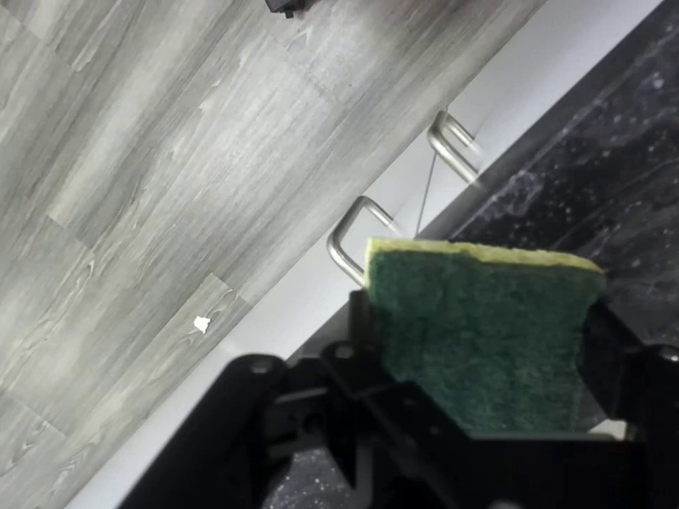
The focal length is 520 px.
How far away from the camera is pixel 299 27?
1026 millimetres

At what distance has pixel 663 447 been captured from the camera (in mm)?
80

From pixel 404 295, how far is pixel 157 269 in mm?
1266

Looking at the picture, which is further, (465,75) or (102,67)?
(102,67)

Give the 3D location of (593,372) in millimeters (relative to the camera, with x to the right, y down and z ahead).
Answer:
(72, 33, 141)

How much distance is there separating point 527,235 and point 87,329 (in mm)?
1509

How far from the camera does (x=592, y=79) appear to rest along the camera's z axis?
0.16 m

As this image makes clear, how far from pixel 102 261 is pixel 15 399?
611mm

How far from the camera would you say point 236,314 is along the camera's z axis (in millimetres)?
1321

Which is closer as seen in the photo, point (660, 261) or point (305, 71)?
point (660, 261)

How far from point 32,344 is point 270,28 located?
1.11m

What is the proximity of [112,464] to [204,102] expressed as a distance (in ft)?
3.62

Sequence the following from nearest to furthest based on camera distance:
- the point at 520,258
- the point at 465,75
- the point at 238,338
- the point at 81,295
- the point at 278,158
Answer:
the point at 520,258, the point at 465,75, the point at 278,158, the point at 238,338, the point at 81,295

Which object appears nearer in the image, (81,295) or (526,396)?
(526,396)

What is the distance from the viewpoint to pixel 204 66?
110.1 cm

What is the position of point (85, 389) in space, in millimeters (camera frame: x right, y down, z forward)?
(-723, 389, 1551)

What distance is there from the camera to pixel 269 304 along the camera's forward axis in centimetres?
123.2

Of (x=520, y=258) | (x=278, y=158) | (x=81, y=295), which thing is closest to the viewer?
(x=520, y=258)

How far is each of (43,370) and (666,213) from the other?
5.669 ft

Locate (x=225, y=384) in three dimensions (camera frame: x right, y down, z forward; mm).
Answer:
(-23, 27, 109)

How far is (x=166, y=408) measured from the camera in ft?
4.77

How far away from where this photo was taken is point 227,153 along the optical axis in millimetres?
1163

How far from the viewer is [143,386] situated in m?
1.49
